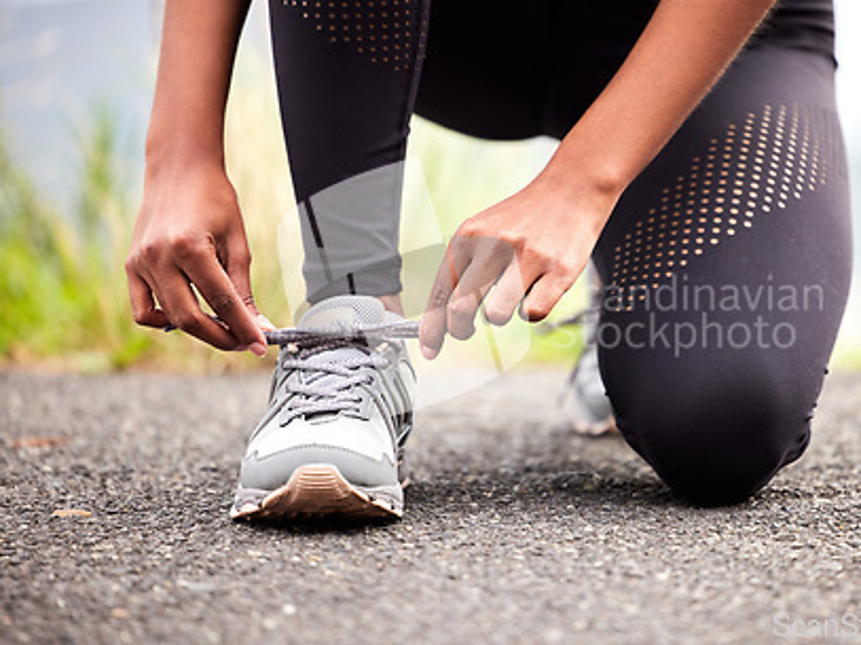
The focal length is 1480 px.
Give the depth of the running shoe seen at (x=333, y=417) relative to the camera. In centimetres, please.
approximately 87.4 cm
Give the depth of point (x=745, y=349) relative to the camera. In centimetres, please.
approximately 94.0 cm
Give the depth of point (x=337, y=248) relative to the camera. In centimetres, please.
approximately 93.3 cm
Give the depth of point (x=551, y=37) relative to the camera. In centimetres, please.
approximately 111.2 cm
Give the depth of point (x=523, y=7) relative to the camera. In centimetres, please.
approximately 108.6 cm
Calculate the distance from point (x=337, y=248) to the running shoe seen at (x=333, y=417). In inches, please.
approximately 4.6 in
